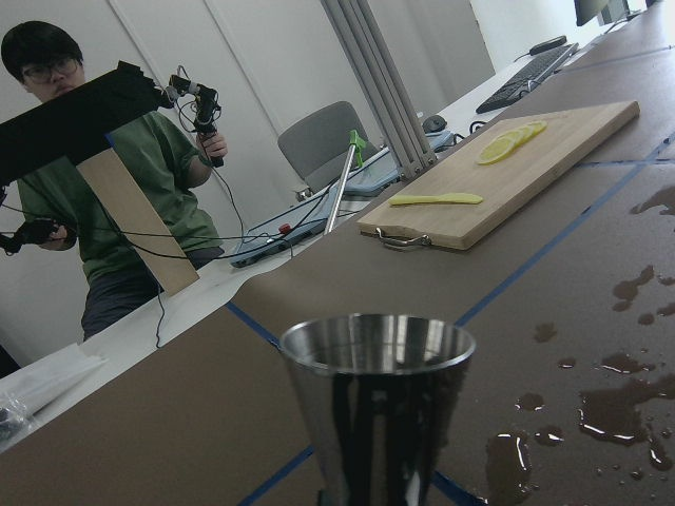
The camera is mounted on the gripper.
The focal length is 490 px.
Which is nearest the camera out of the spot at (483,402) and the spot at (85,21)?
Going with the spot at (483,402).

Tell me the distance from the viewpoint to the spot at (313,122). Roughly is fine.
It's roughly 2.4 m from the lens.

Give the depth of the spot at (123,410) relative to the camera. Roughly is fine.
The camera is 0.6 m from the spot at (123,410).

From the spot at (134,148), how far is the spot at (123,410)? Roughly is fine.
The distance is about 1.2 m.

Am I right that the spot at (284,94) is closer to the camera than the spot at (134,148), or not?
no

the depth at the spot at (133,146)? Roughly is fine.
1.5 m, roughly.

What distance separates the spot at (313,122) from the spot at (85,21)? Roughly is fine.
Roughly 1.1 m.

